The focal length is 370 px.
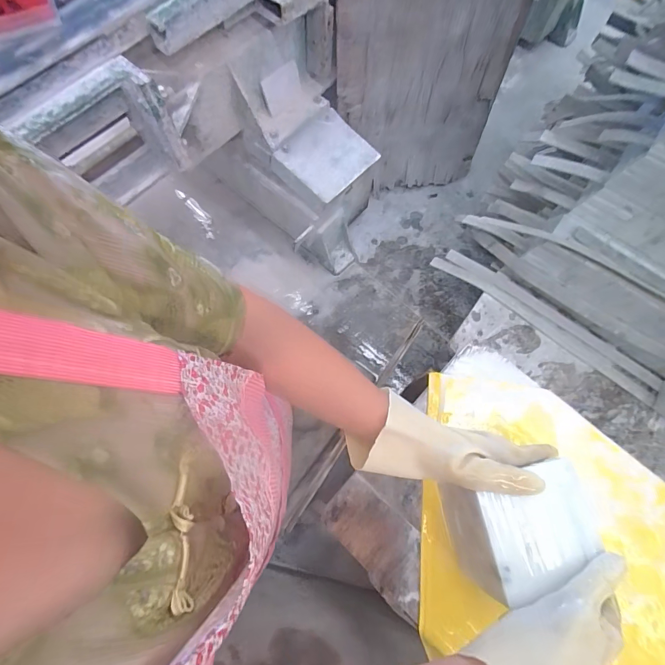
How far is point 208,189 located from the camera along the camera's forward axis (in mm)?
1431

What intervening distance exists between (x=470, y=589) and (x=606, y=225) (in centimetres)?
93.6

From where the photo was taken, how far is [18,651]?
0.127 m

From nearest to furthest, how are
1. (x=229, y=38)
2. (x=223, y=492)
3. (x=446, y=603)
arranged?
(x=223, y=492)
(x=446, y=603)
(x=229, y=38)

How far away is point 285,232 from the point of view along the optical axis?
145.8 centimetres

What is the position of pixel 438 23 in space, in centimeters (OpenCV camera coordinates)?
(30.3, -88.9, 105.5)

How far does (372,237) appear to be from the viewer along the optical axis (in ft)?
4.837

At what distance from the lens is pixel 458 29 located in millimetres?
1083

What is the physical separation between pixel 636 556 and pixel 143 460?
52.5 centimetres

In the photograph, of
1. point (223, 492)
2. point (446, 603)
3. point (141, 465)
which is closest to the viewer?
point (141, 465)

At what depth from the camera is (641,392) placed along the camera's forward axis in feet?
3.406

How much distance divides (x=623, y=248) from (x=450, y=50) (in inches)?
30.80

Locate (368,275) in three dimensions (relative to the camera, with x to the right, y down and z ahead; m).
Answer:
(0.138, -0.220, 1.420)

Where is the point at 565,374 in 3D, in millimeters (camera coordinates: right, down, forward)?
(662, 119, 1045)

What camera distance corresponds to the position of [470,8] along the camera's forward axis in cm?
104.8

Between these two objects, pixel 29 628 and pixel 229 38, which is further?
pixel 229 38

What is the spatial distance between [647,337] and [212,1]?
4.230 feet

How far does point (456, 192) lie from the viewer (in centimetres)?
158.4

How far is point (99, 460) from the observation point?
0.162m

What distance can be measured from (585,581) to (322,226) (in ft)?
3.608

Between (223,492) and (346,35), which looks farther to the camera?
(346,35)

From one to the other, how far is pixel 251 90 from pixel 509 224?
32.93 inches
